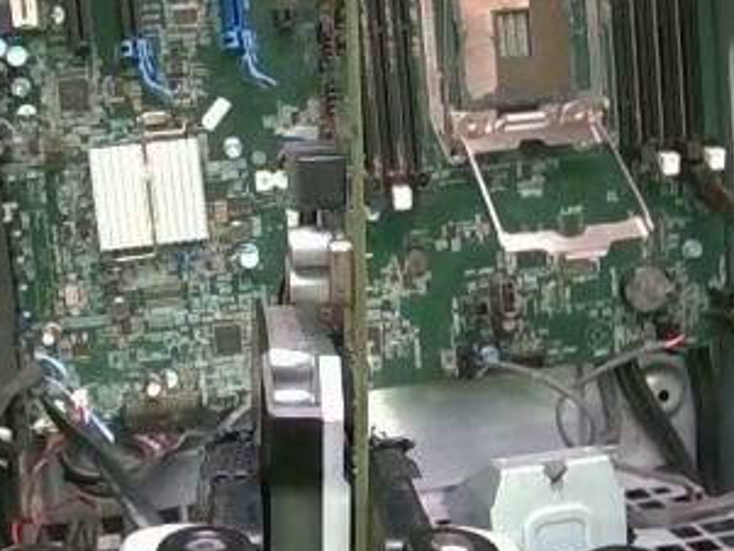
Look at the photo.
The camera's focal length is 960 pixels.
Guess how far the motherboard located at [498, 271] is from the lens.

Roughly 419 mm from the viewpoint.

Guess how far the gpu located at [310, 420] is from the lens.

Roughly 134 mm from the viewpoint.

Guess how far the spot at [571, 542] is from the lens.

Roughly 354 mm from the viewpoint.

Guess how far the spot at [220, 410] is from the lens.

Roughly 402 mm from the viewpoint.

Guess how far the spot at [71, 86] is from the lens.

Roughly 367 mm from the viewpoint.

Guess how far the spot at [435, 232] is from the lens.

Roughly 410 mm from the viewpoint.

